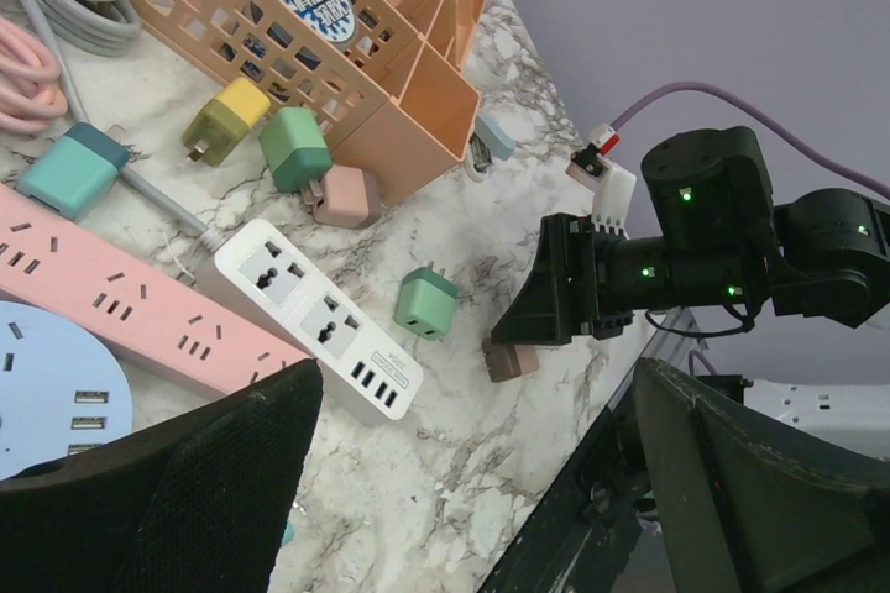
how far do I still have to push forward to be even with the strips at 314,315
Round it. That'd be 13 cm.
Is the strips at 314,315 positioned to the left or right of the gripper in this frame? Hmm, left.
